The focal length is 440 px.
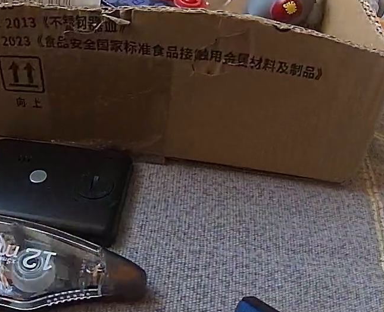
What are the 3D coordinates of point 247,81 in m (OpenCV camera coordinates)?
(0.024, -0.031, 0.182)

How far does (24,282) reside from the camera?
14.6cm

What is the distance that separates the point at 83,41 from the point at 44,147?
0.193 feet

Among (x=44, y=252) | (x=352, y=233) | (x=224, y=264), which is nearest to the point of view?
(x=44, y=252)

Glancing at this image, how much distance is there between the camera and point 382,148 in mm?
252

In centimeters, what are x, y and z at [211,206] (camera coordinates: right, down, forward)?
(0.9, 2.2, 20.0)

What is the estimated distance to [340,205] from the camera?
0.211 meters

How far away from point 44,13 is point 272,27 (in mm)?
90

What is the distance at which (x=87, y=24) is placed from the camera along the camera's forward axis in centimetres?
16.9

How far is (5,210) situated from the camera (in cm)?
17.2

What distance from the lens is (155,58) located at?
0.177 meters

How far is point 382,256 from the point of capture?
0.191 metres

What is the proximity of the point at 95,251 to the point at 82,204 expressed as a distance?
0.027 metres

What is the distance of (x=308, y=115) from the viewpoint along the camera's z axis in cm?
19.0

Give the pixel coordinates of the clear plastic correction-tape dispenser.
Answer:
(31,266)

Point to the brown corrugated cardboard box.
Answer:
[138,84]

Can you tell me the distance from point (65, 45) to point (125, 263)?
91mm

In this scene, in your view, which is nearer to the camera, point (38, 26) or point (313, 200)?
point (38, 26)

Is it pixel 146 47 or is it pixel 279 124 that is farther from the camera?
pixel 279 124
